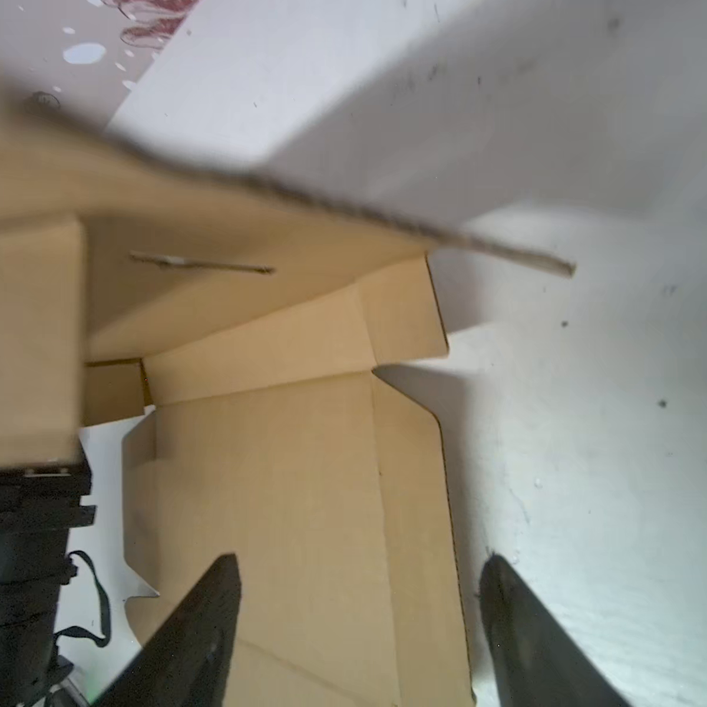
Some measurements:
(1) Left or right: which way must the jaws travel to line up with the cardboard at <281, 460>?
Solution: Left.
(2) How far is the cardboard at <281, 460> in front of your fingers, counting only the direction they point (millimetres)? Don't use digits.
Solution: One hundred thirty-seven millimetres.
